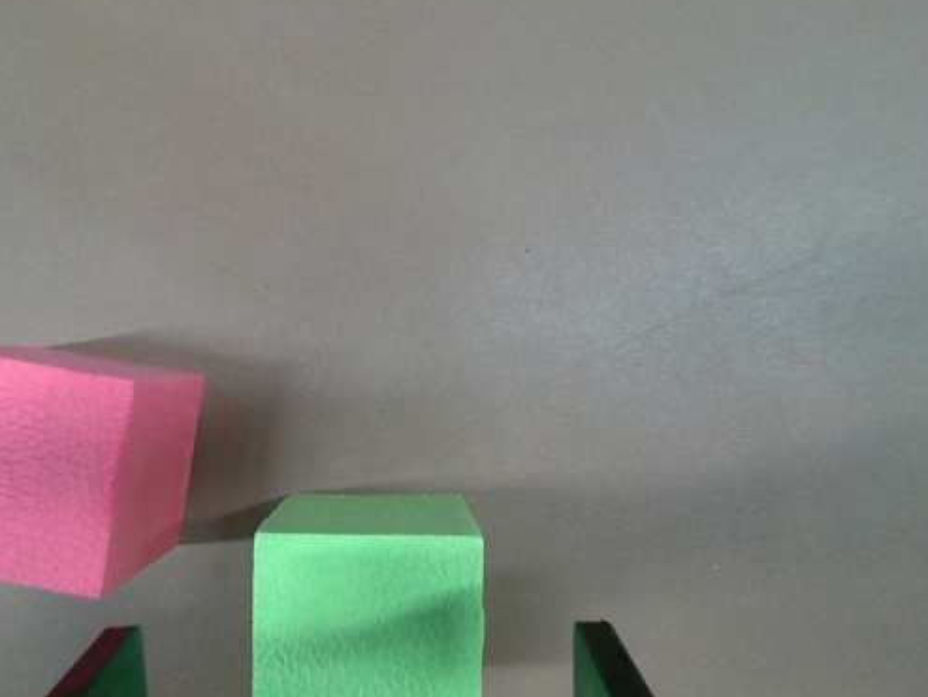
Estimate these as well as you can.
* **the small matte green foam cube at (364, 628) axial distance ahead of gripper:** 26 mm
